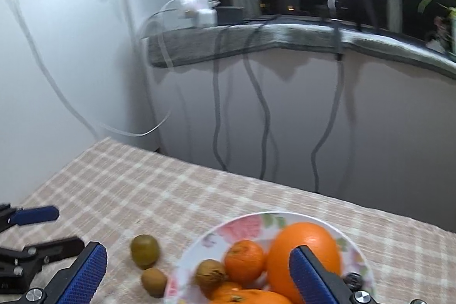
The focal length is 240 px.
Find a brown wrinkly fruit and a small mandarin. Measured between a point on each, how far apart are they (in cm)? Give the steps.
Brown wrinkly fruit: at (210, 273), depth ~ 18.0 cm
Small mandarin: at (244, 260), depth ~ 18.5 cm
Gap across the image ~ 2.9 cm
Depth gap = 18.5 - 18.0 = 0.5 cm
Total distance = sqrt(gap across the image**2 + depth gap**2) = sqrt(2.9**2 + 0.5**2) = 2.9 cm
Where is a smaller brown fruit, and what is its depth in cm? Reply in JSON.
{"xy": [153, 281], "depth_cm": 20.7}
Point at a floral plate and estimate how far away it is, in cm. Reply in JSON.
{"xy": [220, 232], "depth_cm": 22.6}
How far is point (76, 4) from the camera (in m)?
0.35
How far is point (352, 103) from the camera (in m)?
0.33
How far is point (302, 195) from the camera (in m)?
0.29
